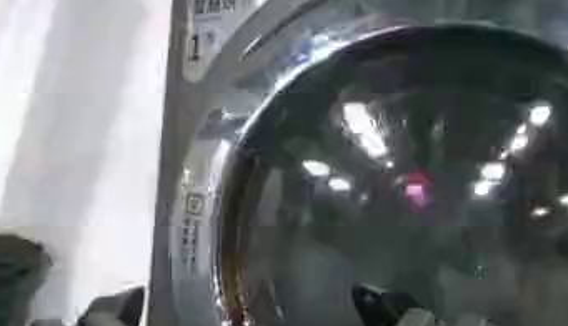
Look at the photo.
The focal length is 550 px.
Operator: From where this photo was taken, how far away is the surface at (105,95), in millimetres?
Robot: About 1737 mm.
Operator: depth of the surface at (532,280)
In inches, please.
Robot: 20.8 in.
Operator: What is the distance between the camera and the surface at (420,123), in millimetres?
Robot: Roughly 571 mm from the viewpoint.
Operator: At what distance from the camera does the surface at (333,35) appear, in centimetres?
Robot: The depth is 56.8 cm.
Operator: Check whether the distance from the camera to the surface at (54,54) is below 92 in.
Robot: Yes
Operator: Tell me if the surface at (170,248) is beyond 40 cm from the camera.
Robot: Yes
